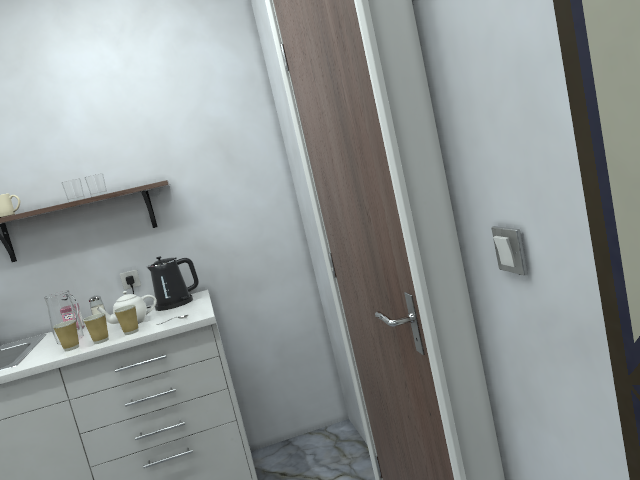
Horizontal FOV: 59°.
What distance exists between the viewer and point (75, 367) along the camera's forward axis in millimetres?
2220

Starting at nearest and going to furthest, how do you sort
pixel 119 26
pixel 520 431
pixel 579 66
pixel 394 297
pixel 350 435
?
pixel 579 66, pixel 520 431, pixel 394 297, pixel 119 26, pixel 350 435

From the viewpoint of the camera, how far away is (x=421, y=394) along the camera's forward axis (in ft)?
4.725

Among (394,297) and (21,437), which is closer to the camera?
(394,297)

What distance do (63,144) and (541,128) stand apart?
94.17 inches

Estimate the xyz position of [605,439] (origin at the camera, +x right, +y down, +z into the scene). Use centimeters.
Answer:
(46.5, 32.5, 92.1)

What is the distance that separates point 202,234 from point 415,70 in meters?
1.878

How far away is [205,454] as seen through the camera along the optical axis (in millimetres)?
2373

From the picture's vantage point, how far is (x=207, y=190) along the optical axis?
284.7cm

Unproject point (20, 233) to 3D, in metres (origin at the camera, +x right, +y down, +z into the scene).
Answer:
(-1.411, -0.031, 2.664)

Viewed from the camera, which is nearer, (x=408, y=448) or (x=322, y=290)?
(x=408, y=448)

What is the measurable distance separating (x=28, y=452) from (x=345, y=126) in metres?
1.801

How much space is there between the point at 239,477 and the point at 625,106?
220.2 centimetres

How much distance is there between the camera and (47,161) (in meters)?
2.663

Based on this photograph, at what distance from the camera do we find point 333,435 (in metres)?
2.990

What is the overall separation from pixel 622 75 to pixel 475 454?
928 millimetres

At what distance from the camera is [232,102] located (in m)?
2.837

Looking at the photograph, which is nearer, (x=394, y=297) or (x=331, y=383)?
(x=394, y=297)

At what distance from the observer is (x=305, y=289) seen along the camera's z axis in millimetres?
3012

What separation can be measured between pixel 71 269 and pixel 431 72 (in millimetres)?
2168

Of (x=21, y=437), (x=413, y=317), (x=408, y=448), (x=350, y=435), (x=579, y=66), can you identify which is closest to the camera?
(x=579, y=66)

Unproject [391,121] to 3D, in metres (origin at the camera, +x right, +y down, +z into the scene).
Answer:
(0.147, -0.243, 1.161)

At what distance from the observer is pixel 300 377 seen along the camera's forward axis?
304.9 cm
